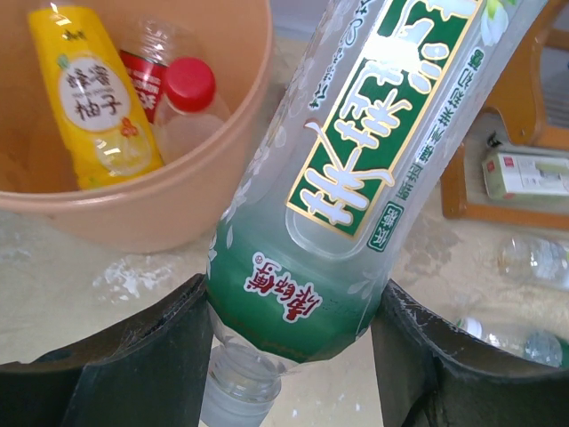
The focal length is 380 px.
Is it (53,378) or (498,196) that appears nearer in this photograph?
(53,378)

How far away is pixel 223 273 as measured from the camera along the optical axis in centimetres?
11.5

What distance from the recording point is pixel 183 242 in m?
0.416

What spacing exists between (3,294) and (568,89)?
0.625 meters

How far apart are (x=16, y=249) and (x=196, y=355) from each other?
0.398m

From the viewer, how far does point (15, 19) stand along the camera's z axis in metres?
0.332

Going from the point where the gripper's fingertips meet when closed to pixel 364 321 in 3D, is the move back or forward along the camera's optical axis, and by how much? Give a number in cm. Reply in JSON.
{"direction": "back", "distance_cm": 3.4}

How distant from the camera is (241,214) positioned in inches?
4.45

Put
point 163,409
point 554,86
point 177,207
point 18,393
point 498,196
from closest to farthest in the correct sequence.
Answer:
point 18,393 < point 163,409 < point 177,207 < point 554,86 < point 498,196

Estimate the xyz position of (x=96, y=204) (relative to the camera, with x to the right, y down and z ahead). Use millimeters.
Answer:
(-98, -5, 208)

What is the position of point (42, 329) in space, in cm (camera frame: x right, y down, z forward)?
(-24.3, 11.7, 40.0)

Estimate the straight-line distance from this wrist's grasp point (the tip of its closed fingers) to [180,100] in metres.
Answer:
0.150

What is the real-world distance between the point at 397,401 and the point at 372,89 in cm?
8.0

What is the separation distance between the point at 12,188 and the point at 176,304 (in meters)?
0.317

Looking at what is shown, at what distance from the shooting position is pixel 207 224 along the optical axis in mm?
401

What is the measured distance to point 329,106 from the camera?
0.340ft

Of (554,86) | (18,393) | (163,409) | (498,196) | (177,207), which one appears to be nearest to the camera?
(18,393)

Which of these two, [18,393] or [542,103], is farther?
[542,103]

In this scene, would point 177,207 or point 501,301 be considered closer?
point 177,207

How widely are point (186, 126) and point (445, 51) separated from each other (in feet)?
0.654

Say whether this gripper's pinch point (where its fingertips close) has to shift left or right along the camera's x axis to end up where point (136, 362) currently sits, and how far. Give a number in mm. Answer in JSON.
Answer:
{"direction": "left", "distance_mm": 32}

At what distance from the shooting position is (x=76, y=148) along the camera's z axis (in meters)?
0.298

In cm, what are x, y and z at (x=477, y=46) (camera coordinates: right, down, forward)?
(5.0, -4.3, 9.5)

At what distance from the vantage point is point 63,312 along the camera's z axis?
40.7 centimetres

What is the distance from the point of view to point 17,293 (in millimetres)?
406

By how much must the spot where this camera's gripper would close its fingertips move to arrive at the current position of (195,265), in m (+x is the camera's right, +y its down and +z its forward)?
(-0.103, 0.033, 0.288)

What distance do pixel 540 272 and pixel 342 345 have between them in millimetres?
429
